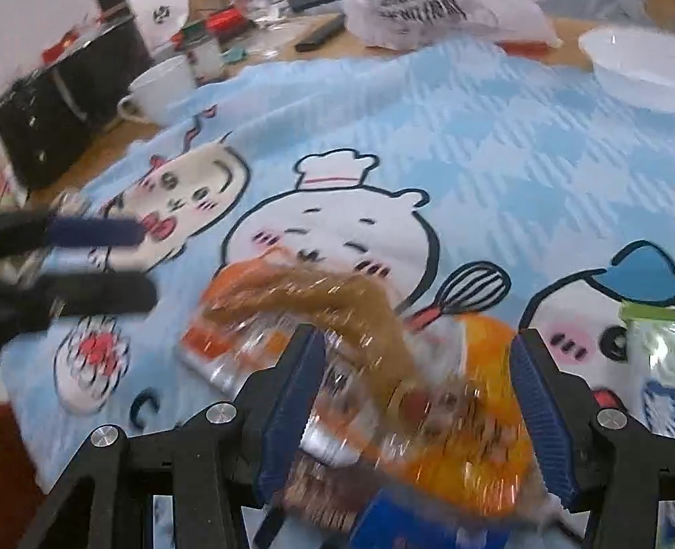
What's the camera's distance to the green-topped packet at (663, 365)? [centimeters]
12.2 centimeters.
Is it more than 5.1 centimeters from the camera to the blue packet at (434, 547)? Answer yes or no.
Yes.
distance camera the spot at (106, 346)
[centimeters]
23.5 centimeters.
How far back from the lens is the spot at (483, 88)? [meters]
0.316 meters.
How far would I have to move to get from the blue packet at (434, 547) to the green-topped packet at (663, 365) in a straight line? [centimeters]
11.0 centimeters.
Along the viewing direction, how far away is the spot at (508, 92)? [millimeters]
302 millimeters.
